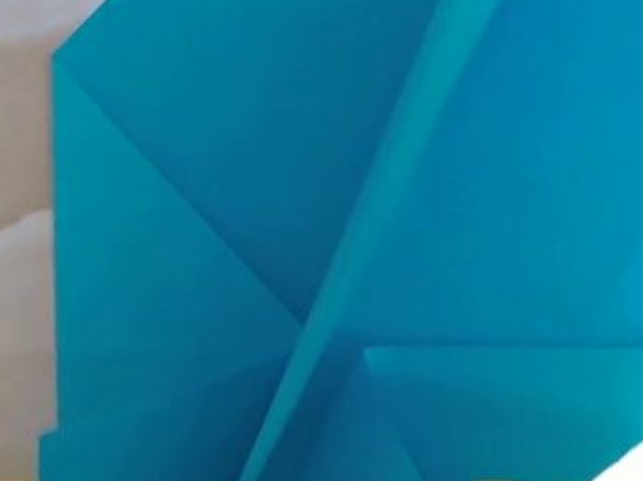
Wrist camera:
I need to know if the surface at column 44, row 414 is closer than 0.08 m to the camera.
no
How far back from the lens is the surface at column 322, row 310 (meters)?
0.103 m
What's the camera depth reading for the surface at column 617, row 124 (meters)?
0.113 m
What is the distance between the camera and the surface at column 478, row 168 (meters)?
0.107 m
